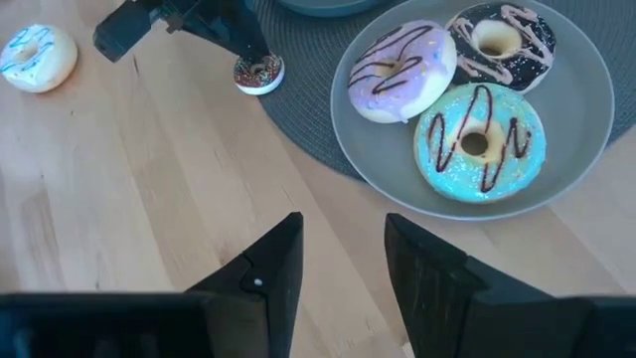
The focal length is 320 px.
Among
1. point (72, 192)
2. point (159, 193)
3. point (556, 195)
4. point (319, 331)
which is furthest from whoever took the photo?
point (72, 192)

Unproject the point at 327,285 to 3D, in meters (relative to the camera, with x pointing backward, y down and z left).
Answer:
(-0.243, 0.080, -0.007)

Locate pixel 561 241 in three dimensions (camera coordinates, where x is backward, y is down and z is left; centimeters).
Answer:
(-21.7, 4.2, -16.5)

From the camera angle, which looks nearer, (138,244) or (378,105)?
(378,105)

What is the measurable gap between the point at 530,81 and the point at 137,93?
0.367 m

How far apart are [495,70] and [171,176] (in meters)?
0.285

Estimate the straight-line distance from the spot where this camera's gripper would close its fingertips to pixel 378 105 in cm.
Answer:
14.6

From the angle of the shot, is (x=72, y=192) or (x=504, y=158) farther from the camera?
(x=72, y=192)

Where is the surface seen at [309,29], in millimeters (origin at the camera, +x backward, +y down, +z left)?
(-322, -149, 8)

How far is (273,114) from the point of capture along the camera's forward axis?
0.300 m

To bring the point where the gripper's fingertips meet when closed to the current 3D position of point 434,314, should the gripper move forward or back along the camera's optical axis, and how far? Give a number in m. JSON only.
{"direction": "back", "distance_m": 0.036}

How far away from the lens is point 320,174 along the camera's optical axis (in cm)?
27.2

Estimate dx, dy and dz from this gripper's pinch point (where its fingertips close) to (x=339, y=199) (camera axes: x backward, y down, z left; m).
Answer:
(-0.153, -0.003, -0.007)

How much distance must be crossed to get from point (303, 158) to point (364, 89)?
3.05 inches

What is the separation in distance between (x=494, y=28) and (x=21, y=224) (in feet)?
1.553

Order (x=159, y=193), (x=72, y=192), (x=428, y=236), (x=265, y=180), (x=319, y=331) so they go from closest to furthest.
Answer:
(x=428, y=236)
(x=319, y=331)
(x=265, y=180)
(x=159, y=193)
(x=72, y=192)

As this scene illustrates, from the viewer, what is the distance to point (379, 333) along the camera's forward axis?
0.741 feet

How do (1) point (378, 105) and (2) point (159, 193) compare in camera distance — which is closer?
(1) point (378, 105)

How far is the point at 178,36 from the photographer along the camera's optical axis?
363 mm

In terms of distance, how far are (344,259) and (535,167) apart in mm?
142

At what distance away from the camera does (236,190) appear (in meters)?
0.285

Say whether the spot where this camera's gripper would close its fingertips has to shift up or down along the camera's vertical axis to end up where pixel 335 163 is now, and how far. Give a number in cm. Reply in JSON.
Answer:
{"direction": "up", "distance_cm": 3.2}

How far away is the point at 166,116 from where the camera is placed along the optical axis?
0.329 m

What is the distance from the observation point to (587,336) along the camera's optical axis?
0.123 feet

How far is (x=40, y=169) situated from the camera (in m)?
0.346

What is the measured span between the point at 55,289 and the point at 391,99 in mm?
339

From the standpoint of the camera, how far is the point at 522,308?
47mm
